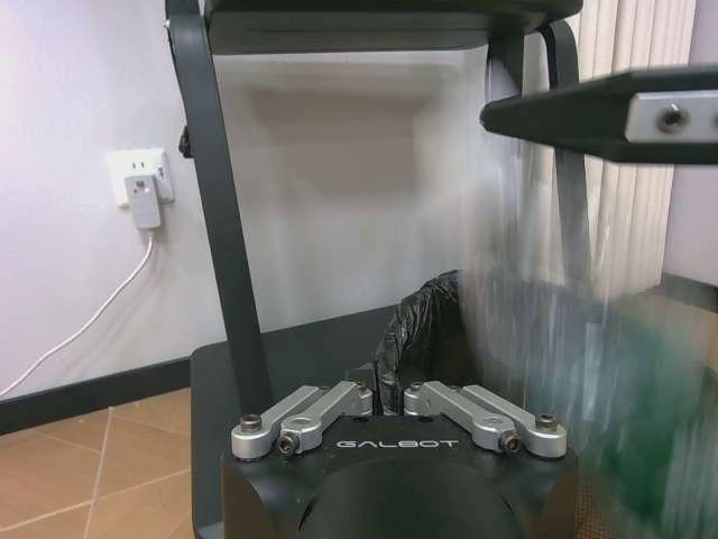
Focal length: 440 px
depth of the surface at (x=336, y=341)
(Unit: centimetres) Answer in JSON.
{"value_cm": 78.0}
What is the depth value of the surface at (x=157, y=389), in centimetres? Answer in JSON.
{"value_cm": 81.3}
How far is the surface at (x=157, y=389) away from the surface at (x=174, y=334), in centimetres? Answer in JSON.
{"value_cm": 11.0}
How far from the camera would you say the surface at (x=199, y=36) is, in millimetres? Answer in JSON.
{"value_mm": 485}
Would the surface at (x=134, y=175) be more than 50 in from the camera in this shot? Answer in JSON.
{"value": false}
